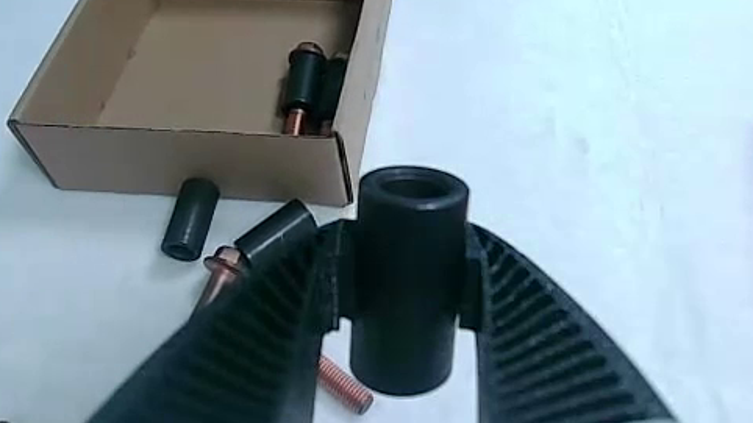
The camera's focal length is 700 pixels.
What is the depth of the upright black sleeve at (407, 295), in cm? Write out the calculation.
Physical size ~ 4.6 cm
Endpoints: (400, 165), (413, 395)
Size in pixels = sqrt((413 - 400)**2 + (395 - 165)**2) = 230 px
Depth = focal length * physical size / size in pixels = 700 * 4.6 / 230 = 14.0 cm
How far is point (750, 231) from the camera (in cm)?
31.5
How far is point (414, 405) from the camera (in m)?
0.27
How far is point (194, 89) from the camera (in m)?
0.38
